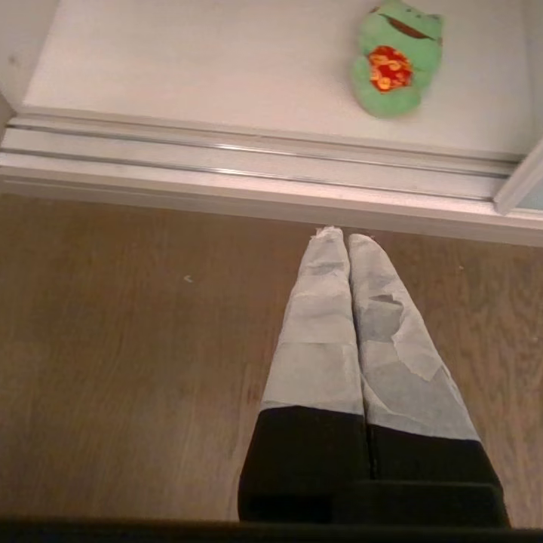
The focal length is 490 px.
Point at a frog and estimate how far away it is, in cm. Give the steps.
Position in the image: (398, 40)
Edges: (358, 52), (438, 68)
Apparent span = sqrt((438 - 358)^2 + (68 - 52)^2) = 82 px
True span: about 11.4 cm
Distance from the camera = focal length * true span / apparent span = 490 * 11.4 / 82 = 68.1 cm
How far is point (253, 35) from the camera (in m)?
0.742
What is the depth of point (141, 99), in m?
0.700
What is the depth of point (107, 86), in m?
0.706
